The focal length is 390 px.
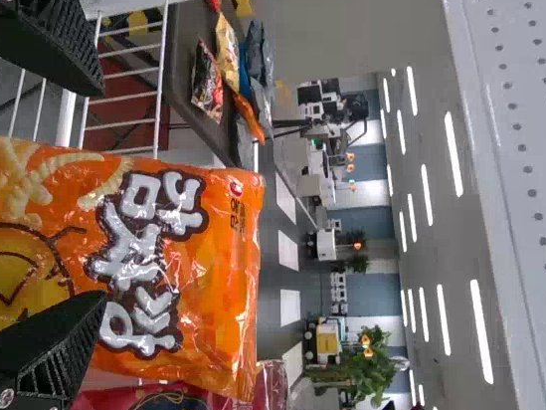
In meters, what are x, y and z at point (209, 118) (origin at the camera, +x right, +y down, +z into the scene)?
(-0.204, -0.276, 1.240)

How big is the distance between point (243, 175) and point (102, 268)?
11.8 centimetres

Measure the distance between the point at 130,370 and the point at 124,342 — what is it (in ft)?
0.061

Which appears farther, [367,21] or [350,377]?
[350,377]

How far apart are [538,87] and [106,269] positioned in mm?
314

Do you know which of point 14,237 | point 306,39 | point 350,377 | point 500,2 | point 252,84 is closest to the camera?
point 14,237

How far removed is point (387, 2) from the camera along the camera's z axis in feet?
5.890

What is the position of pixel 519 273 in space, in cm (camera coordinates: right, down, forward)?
(15.4, 4.3, 25.0)

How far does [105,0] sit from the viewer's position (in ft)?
1.264

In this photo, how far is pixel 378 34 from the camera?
1.971 m

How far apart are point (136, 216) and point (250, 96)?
1.385m

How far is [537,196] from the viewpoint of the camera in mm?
258

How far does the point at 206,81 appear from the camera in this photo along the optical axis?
1.120 meters

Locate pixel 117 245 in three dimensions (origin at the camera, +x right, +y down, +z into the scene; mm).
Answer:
(-96, 25, 240)

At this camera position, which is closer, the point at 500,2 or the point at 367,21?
the point at 500,2

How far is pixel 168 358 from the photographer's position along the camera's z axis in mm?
236

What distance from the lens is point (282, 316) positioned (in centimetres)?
612.3

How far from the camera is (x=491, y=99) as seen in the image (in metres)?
0.280

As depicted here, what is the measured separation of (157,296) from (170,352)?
35mm

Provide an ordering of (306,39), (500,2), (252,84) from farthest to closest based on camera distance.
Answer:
(306,39) > (252,84) > (500,2)

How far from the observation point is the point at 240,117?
1544 millimetres

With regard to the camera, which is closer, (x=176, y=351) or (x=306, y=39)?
(x=176, y=351)

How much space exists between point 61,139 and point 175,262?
0.196 meters
